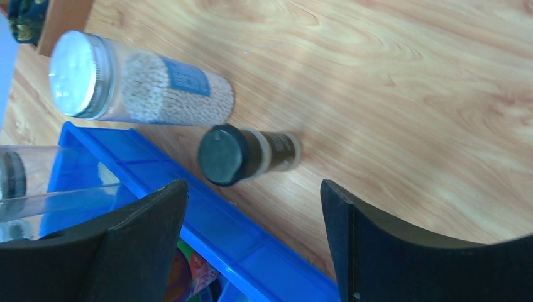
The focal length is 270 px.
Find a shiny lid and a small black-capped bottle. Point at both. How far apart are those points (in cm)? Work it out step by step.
Shiny lid: at (82, 62), depth ≈ 17.0 cm
Small black-capped bottle: at (241, 153), depth ≈ 17.0 cm
Gap in the image plane ≈ 11.7 cm
Depth gap = 17.0 − 17.0 = 0.0 cm
Straight-line distance = √(gap in the image plane² + depth gap²) = √(11.7² + 0.0²) = 11.7 cm
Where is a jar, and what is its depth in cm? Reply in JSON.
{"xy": [117, 83], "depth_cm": 17.7}
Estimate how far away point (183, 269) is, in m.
0.211
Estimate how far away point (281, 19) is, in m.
0.266
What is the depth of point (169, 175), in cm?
30.1
